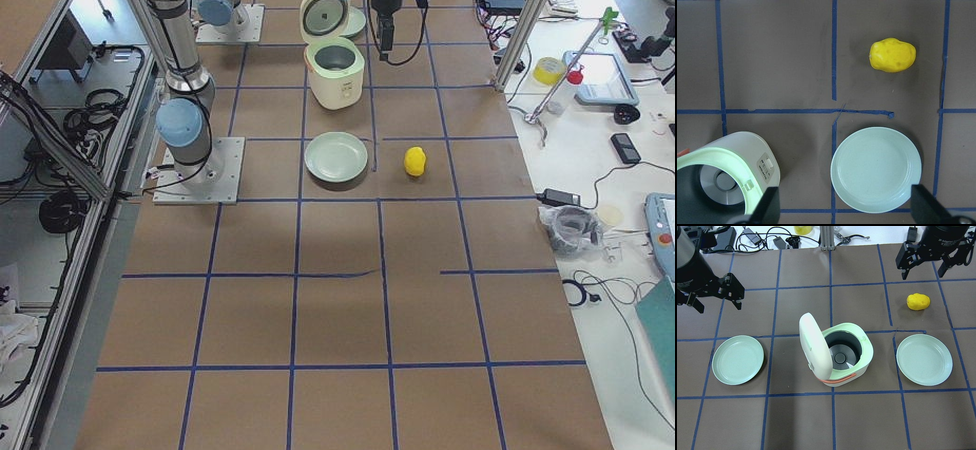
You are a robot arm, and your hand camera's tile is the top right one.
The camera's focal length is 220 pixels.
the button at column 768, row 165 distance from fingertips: 11.3 in
